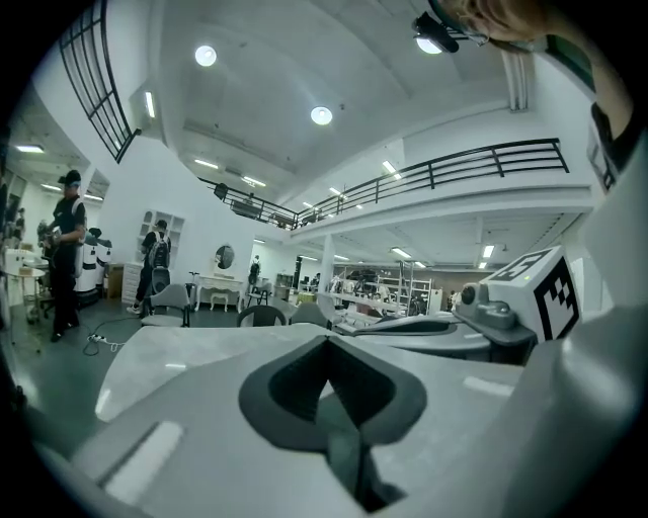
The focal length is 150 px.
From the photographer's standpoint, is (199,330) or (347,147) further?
(347,147)

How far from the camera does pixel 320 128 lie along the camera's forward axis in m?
3.811

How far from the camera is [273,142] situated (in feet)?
14.961

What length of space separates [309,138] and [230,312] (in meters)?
5.605

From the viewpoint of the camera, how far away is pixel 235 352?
561 millimetres

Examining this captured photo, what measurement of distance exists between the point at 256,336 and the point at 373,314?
3.192 metres

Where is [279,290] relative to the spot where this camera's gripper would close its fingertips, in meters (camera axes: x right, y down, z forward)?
(-1.898, 1.149, 5.986)

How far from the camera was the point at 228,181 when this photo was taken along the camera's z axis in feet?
20.849

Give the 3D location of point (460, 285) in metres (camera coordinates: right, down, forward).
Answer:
(5.670, 1.017, 5.206)

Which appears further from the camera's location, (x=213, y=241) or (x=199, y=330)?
(x=213, y=241)

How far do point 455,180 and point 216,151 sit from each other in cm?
815.4

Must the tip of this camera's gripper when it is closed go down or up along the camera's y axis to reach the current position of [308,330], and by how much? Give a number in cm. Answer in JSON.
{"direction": "down", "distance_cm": 43.8}

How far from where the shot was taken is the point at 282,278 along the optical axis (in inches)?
242.12

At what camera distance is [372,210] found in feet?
9.838

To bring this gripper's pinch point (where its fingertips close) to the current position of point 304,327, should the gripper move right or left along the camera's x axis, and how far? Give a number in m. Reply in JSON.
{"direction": "left", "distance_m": 0.169}

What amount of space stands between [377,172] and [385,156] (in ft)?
2.540

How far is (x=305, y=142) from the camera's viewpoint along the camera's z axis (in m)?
4.443

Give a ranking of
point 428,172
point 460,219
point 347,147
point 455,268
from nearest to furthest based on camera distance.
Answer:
point 460,219 < point 428,172 < point 347,147 < point 455,268

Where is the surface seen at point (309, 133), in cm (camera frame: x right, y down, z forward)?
(-53.0, -413.8, 403.5)

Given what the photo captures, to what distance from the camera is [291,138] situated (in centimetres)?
432.6

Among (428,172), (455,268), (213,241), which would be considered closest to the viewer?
(428,172)

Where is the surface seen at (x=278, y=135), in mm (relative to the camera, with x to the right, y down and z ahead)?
(-1606, -4352, 4232)

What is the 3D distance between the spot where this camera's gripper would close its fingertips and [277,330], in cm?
97.4

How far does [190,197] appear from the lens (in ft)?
8.349

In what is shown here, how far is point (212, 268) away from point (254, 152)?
16.344ft

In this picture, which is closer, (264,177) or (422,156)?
(422,156)

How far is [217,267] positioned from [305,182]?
4.606 meters
